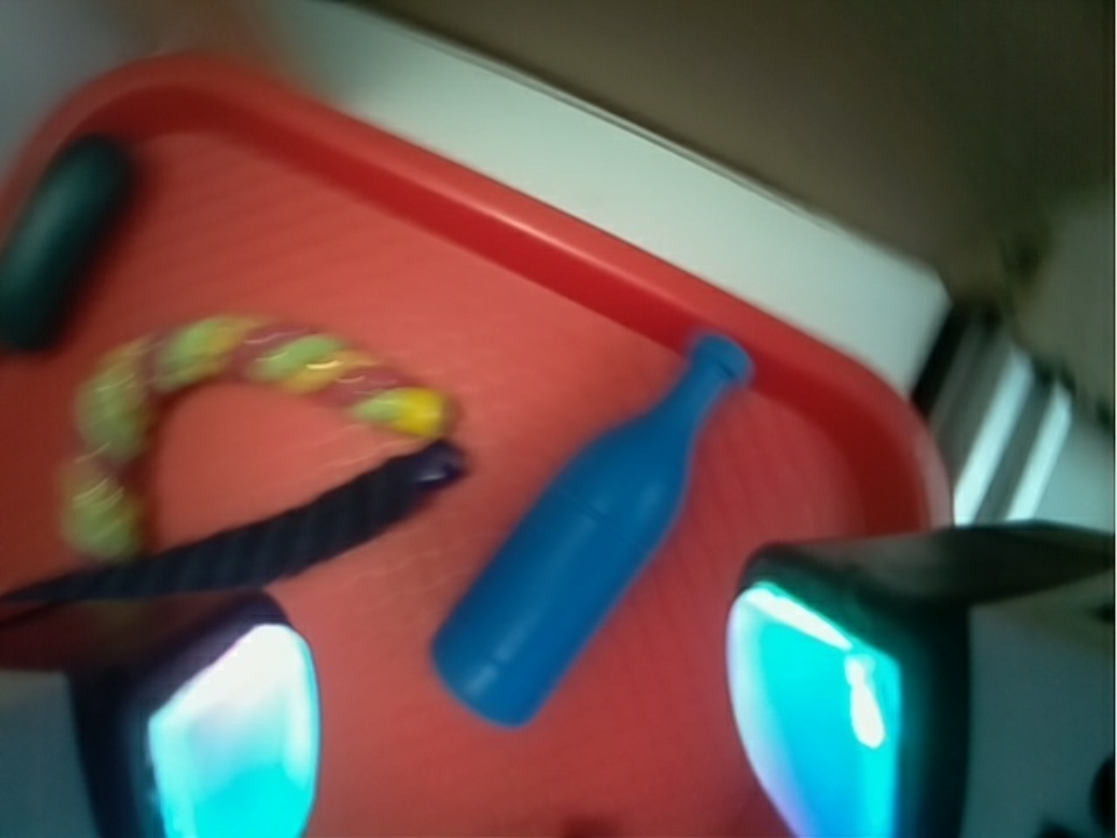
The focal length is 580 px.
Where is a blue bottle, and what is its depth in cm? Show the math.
Position in the image: (533, 610)
Edge pixels: (465, 701), (732, 345)
Size in pixels = sqrt((732 - 465)**2 + (701 - 345)**2) = 445 px
Real size ~ 11.0 cm
Depth = focal length * real size / size in pixels = 580 * 11.0 / 445 = 14.3 cm
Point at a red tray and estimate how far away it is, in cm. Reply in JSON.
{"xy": [276, 208], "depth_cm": 16.0}
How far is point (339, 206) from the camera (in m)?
0.160
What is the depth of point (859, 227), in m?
0.165
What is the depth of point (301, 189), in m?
0.160
